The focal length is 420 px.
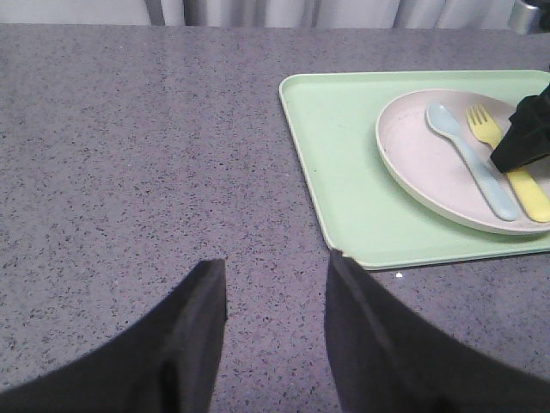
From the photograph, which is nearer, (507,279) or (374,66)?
(507,279)

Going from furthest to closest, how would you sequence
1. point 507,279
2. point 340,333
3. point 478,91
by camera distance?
point 478,91
point 507,279
point 340,333

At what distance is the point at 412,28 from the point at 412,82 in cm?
16.0

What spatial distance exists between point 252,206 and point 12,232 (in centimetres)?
18.8

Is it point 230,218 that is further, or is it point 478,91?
point 478,91

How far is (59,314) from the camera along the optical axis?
28.7 centimetres

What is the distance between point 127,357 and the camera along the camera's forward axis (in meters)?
0.069

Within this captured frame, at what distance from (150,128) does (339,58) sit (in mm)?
273

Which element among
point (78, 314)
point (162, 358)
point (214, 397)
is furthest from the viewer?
point (78, 314)

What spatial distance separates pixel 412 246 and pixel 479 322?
0.074 metres

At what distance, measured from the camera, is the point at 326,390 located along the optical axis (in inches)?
10.60

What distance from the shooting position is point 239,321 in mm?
296

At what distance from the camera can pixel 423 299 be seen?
0.322 m

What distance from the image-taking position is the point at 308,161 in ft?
1.358

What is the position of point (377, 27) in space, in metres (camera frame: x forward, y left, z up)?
(0.640, -0.154, 0.242)

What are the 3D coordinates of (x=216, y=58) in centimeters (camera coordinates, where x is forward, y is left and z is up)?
(53.2, 7.5, 16.1)

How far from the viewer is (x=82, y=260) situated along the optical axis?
0.317 m

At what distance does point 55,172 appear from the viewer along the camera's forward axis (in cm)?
37.6

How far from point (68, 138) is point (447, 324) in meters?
0.368

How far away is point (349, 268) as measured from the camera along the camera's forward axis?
10.9 centimetres

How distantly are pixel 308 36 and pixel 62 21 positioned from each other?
0.327 meters

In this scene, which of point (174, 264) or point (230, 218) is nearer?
point (174, 264)

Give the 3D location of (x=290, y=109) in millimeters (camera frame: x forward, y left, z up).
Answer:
(469, -17, 86)
